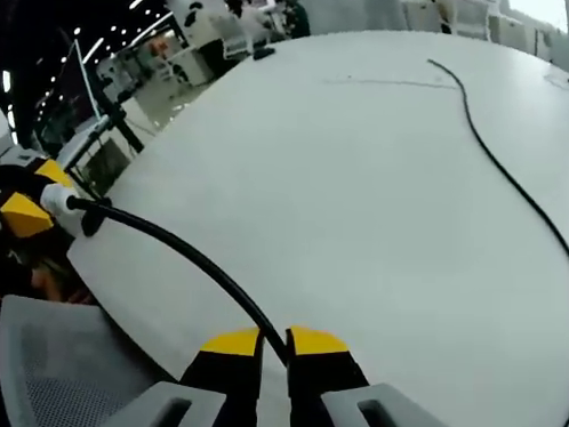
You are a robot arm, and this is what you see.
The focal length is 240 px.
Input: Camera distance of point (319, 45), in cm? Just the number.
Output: 74.4
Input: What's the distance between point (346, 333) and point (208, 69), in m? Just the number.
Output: 4.229
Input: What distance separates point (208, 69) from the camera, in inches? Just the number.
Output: 131.7
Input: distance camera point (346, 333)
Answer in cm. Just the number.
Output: 17.6
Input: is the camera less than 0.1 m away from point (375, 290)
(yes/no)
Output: no
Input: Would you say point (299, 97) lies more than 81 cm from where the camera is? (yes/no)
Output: no
